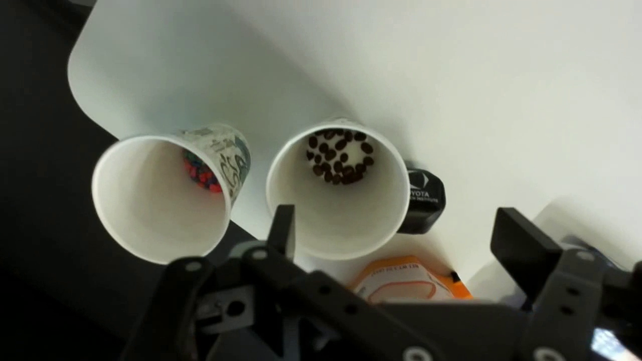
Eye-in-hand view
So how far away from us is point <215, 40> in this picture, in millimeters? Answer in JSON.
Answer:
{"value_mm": 304}
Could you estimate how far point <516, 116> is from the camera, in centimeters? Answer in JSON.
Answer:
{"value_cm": 31}
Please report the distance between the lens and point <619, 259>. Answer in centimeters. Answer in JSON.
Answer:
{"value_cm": 35}
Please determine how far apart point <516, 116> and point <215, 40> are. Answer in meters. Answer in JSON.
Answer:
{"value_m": 0.26}
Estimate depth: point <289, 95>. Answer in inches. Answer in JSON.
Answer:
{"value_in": 12}
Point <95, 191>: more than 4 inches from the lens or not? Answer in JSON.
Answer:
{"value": true}
